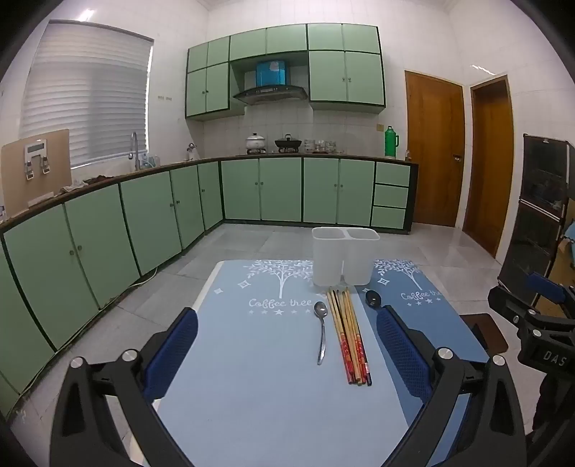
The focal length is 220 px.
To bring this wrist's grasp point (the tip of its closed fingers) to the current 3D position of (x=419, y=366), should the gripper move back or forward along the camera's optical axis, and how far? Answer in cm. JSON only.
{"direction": "back", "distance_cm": 6.7}

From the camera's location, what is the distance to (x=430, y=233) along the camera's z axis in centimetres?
224.2

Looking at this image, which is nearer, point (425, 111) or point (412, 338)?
point (412, 338)

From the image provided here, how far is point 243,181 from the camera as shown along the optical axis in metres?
2.353

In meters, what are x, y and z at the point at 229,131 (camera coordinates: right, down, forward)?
(-0.785, -1.540, 2.652)

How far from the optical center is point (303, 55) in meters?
1.781

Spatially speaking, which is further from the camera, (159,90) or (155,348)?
(159,90)

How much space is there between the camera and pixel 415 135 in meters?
2.171

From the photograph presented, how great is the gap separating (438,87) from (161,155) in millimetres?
3535

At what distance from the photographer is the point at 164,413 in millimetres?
205

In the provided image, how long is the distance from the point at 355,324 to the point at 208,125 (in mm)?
3179

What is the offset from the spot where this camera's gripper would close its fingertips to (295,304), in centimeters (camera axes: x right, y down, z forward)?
(1.8, 9.1, 32.4)

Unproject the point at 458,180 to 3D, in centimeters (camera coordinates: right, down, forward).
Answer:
(231.9, -87.2, 223.3)

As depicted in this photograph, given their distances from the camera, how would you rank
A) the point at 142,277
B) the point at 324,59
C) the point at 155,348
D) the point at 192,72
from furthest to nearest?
the point at 192,72 > the point at 324,59 > the point at 142,277 > the point at 155,348

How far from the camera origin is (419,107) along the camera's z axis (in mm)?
2001

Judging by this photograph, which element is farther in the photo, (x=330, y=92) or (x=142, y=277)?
(x=330, y=92)

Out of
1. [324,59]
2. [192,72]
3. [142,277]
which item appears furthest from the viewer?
[192,72]

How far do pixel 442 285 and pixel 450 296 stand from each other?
0.139 metres

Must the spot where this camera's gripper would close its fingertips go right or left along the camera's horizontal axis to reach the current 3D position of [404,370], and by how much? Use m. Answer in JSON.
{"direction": "right", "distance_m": 0.051}

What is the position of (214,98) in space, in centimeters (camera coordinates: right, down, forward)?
(-86.6, -172.3, 209.5)

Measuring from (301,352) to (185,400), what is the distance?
204 millimetres

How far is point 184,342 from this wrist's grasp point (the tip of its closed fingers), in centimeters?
6.5

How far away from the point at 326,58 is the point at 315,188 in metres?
1.475

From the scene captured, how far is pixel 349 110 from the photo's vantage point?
2.181 metres

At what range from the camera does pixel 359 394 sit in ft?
0.825

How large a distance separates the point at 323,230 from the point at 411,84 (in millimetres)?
2825

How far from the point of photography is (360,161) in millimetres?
1995
